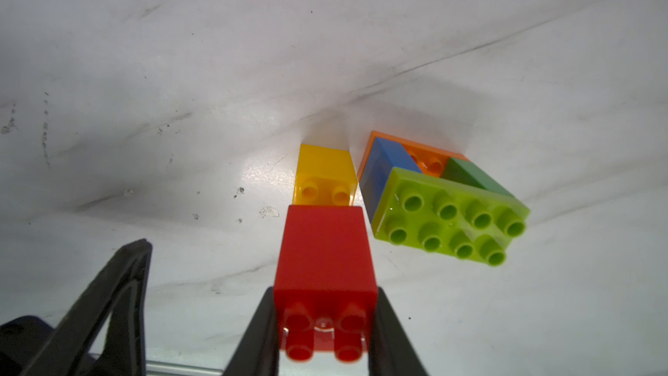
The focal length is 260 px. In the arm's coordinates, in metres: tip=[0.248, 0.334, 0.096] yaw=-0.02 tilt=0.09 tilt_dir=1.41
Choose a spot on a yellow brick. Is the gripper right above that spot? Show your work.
Yellow brick: at (325, 174)
Going straight down, the gripper lands at: (324, 307)
Error right in the image ~ 0.000 m
Error up in the image ~ 0.030 m
Image right, in the arm's axes = (cos(yaw), sin(yaw)) = (cos(-0.02), sin(-0.02)) = (1.000, -0.020)
Image up, in the arm's axes = (-sin(yaw), cos(yaw)) = (0.020, 1.000)
Move = error right * image right + error up * image up = 0.000 * (1.000, -0.020) + 0.030 * (0.020, 1.000) = (0.001, 0.030) m
New position = tip + move = (0.248, 0.334) + (0.001, 0.030) = (0.249, 0.364) m
Length of the move = sqrt(0.001**2 + 0.030**2) = 0.030 m
Lined up (within 0.02 m)? 0.030 >= 0.02, so no
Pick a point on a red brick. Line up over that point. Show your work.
Red brick: at (325, 251)
Going straight down, the gripper lands at: (324, 307)
Error right in the image ~ 0.000 m
Error up in the image ~ 0.025 m
Image right, in the arm's axes = (cos(yaw), sin(yaw)) = (cos(-0.02), sin(-0.02)) = (1.000, -0.020)
Image up, in the arm's axes = (-sin(yaw), cos(yaw)) = (0.020, 1.000)
Move = error right * image right + error up * image up = 0.000 * (1.000, -0.020) + 0.025 * (0.020, 1.000) = (0.001, 0.025) m
New position = tip + move = (0.248, 0.334) + (0.001, 0.025) = (0.249, 0.359) m
Length of the move = sqrt(0.001**2 + 0.025**2) = 0.025 m
Lined up to begin with (within 0.02 m)? 0.025 >= 0.02, so no
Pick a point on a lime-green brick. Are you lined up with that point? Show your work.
Lime-green brick: at (453, 214)
Going straight down, the gripper lands at: (324, 307)
Error right in the image ~ 0.056 m
Error up in the image ~ 0.022 m
Image right, in the arm's axes = (cos(yaw), sin(yaw)) = (cos(-0.02), sin(-0.02)) = (1.000, -0.020)
Image up, in the arm's axes = (-sin(yaw), cos(yaw)) = (0.020, 1.000)
Move = error right * image right + error up * image up = 0.056 * (1.000, -0.020) + 0.022 * (0.020, 1.000) = (0.056, 0.021) m
New position = tip + move = (0.248, 0.334) + (0.056, 0.021) = (0.304, 0.355) m
Length of the move = sqrt(0.056**2 + 0.021**2) = 0.060 m
Lined up (within 0.02 m)? 0.060 >= 0.02, so no
